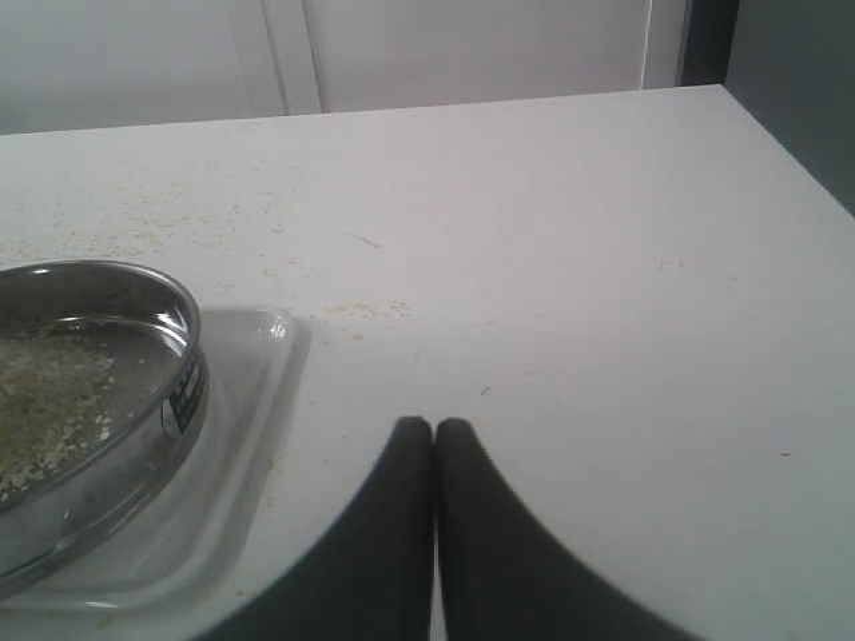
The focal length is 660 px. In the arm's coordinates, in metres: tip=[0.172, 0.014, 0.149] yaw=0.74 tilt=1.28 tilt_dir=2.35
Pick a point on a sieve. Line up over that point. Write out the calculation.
Sieve: at (177, 310)
Where the gripper would land: below the picture
Error right in the picture ≈ -0.147 m
Error up in the picture ≈ 0.207 m
Picture right, in the arm's axes = (cos(yaw), sin(yaw)) = (cos(0.74), sin(0.74)) = (0.738, 0.674)
Picture up, in the arm's axes = (-sin(yaw), cos(yaw)) = (-0.674, 0.738)
Move = error right · picture right + error up · picture up = -0.147 · (0.738, 0.674) + 0.207 · (-0.674, 0.738) = (-0.248, 0.054) m
Goal = tip + move = (0.172, 0.014) + (-0.248, 0.054) = (-0.076, 0.068) m
Distance to move = √((-0.248)² + 0.054²) = 0.254 m
Lined up before moving (within 0.02 m)? 0.254 ≥ 0.02, so no
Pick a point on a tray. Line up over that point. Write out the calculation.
Tray: at (254, 387)
Where the gripper would land: below the picture
Error right in the picture ≈ -0.109 m
Error up in the picture ≈ 0.186 m
Picture right, in the arm's axes = (cos(yaw), sin(yaw)) = (cos(0.74), sin(0.74)) = (0.738, 0.674)
Picture up, in the arm's axes = (-sin(yaw), cos(yaw)) = (-0.674, 0.738)
Move = error right · picture right + error up · picture up = -0.109 · (0.738, 0.674) + 0.186 · (-0.674, 0.738) = (-0.206, 0.064) m
Goal = tip + move = (0.172, 0.014) + (-0.206, 0.064) = (-0.034, 0.078) m
Distance to move = √((-0.206)² + 0.064²) = 0.216 m
Lined up before moving (within 0.02 m)? 0.216 ≥ 0.02, so no
